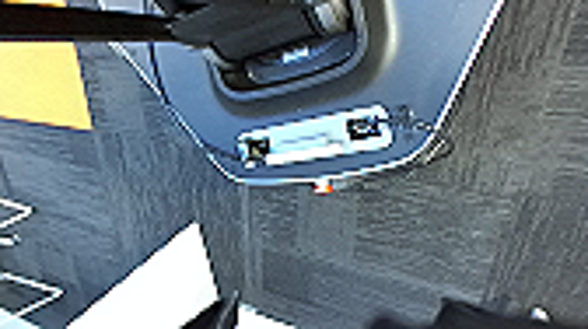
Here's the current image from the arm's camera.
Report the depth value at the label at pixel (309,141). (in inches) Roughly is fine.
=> 16
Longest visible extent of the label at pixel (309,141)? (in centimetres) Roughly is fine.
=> 22
